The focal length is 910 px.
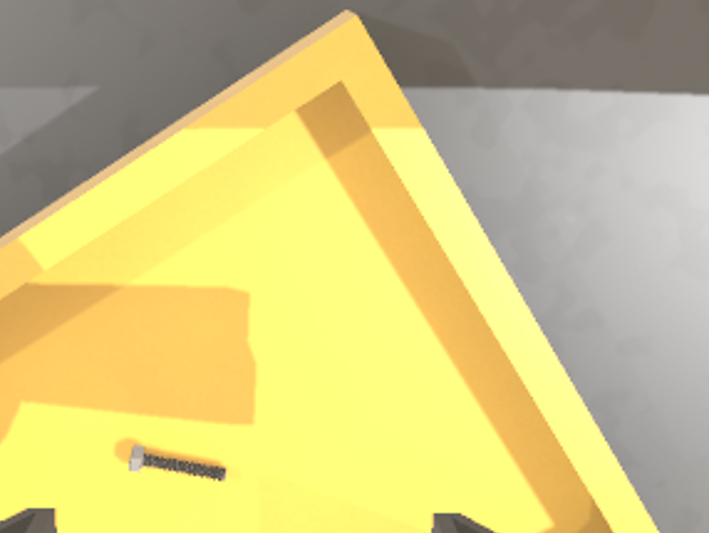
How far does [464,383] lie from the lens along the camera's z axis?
0.547 ft

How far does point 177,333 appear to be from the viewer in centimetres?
15.9

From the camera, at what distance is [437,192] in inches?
5.42

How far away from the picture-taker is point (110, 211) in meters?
0.134

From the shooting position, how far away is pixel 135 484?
16.8 centimetres

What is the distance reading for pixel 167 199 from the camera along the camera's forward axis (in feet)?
0.498

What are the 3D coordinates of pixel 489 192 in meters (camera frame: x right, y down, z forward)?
(0.023, -0.013, 0.159)

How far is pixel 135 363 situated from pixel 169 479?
25mm

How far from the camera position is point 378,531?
175 mm

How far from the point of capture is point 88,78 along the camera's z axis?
0.484ft

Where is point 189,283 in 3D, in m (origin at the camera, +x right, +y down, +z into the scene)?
(-0.029, 0.003, 0.157)
